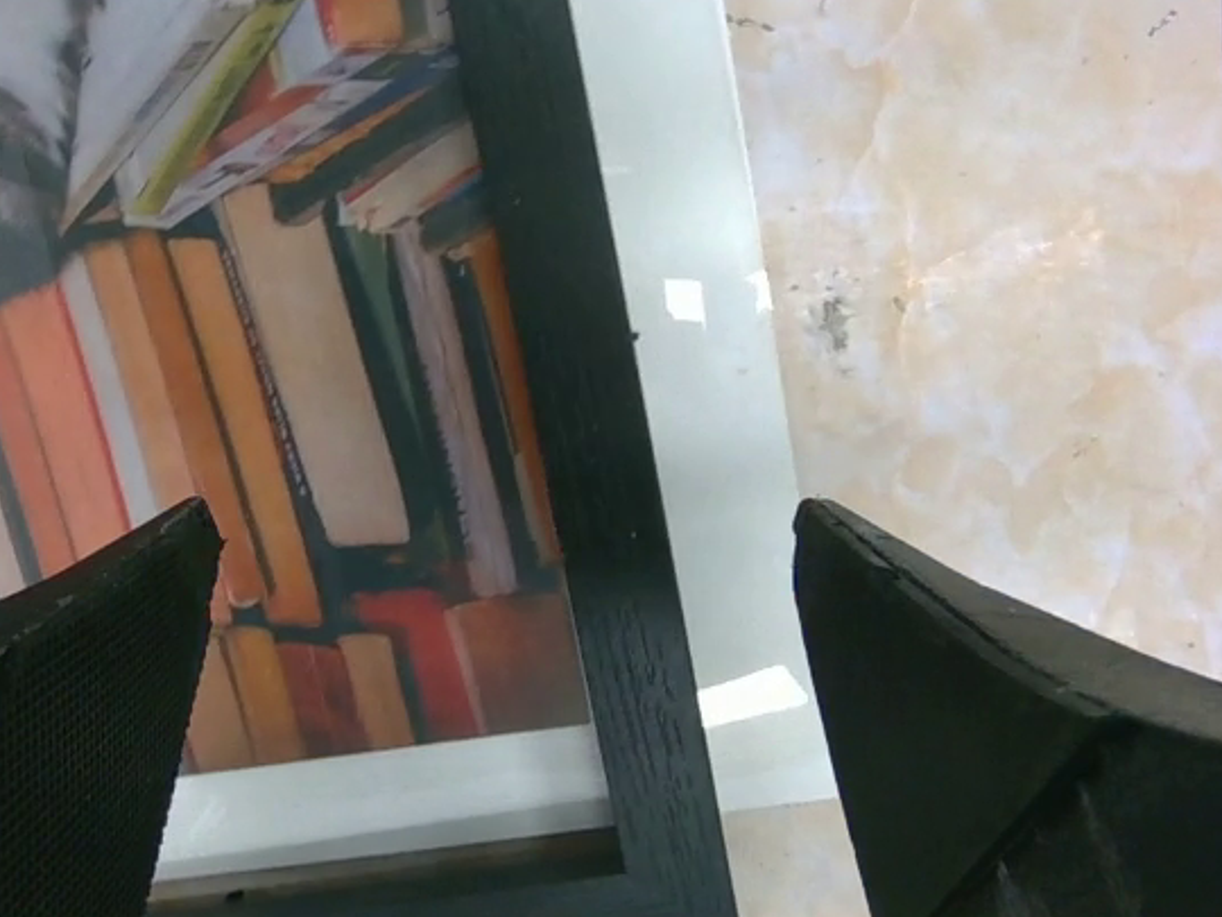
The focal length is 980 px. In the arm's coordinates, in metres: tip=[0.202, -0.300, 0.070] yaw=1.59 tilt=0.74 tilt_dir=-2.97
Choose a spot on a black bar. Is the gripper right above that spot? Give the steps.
Black bar: at (551, 311)
Spot straight below the gripper: (536, 470)
Error right in the image ≈ 0.003 m
Error up in the image ≈ 0.031 m
Image right, in the arm's axes = (cos(yaw), sin(yaw)) = (cos(1.59), sin(1.59)) = (-0.019, 1.000)
Image up, in the arm's axes = (-sin(yaw), cos(yaw)) = (-1.000, -0.019)
Move = error right × image right + error up × image up = 0.003 × (-0.019, 1.000) + 0.031 × (-1.000, -0.019) = (-0.031, 0.002) m
Target = tip + move = (0.202, -0.300) + (-0.031, 0.002) = (0.171, -0.298) m
Distance to move = √((-0.031)² + 0.002²) = 0.031 m
Lined up (within 0.02 m)? 0.031 ≥ 0.02, so no
